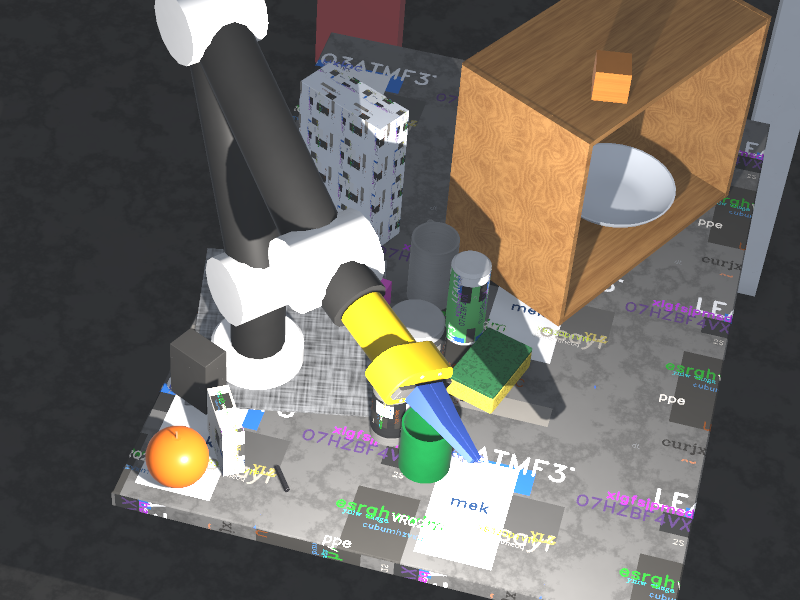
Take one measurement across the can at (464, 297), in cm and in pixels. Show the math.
Real size ≈ 5.0 cm
Opposite edges: (448, 296), (486, 300)
Size in the image = √((486 - 448)² + (300 - 296)²) = 38 px
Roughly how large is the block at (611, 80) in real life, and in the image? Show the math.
Real size ≈ 6.3 cm
Opposite edges: (609, 101), (614, 52)
Size in the image = √((614 - 609)² + (101 - 52)²) = 49 px
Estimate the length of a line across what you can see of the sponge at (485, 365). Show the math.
Real size ≈ 7.6 cm
Opposite edges: (467, 351), (511, 387)
Size in the image = √((511 - 467)² + (387 - 351)²) = 57 px
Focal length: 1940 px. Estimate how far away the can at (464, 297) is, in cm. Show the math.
Distance from the camera = focal length × real size / size in the image = 1940 × 5.0 / 38 = 255.3 cm
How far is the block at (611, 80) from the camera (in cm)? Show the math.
Distance from the camera = focal length × real size / size in the image = 1940 × 6.3 / 49 = 249.4 cm
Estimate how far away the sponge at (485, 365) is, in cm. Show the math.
Distance from the camera = focal length × real size / size in the image = 1940 × 7.6 / 57 = 258.7 cm
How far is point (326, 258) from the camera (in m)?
2.19
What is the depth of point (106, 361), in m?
3.68
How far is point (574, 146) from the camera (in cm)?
244.1
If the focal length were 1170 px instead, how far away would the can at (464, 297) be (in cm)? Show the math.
Distance from the camera = focal length × real size / size in the image = 1170 × 5.0 / 38 = 153.9 cm
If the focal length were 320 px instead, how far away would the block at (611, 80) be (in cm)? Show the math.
Distance from the camera = focal length × real size / size in the image = 320 × 6.3 / 49 = 41.1 cm
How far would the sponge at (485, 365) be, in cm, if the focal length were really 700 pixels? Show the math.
Distance from the camera = focal length × real size / size in the image = 700 × 7.6 / 57 = 93.3 cm
